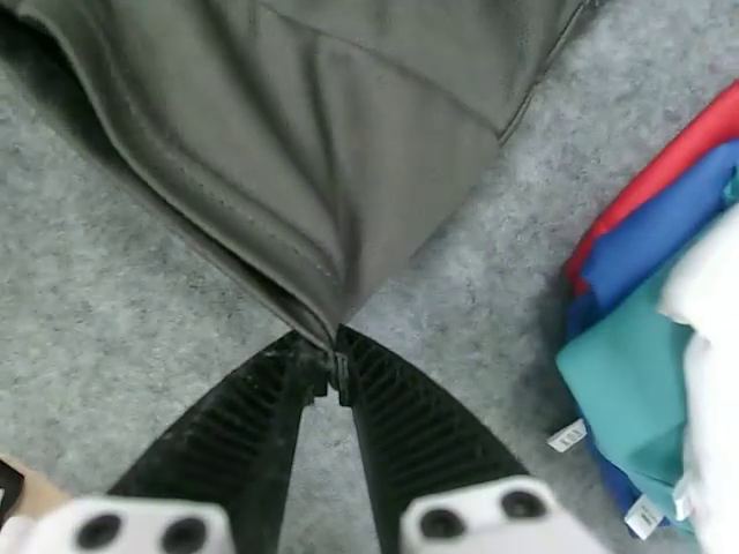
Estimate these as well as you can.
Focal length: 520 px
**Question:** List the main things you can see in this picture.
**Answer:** I can see a black and white gripper, a dark gray-green piece of fabric, and some red, blue, teal and white cloth with small white tags.

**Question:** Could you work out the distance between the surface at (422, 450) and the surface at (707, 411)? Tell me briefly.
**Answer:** It's about 0.098 m.

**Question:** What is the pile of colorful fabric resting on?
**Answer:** The pile of colorful fabric is resting on a mottled gray surface.

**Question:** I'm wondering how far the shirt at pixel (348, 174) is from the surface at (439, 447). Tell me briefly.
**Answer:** Estimated: 0.107 m.

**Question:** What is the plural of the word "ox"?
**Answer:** The plural of "ox" is "oxen".

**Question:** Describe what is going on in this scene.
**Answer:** A gripper with black ribbed fingers is at the edge of a dark gray-green cloth and appears to be pinching its corner. More fabric in several bright colors is bunched up off to the right.

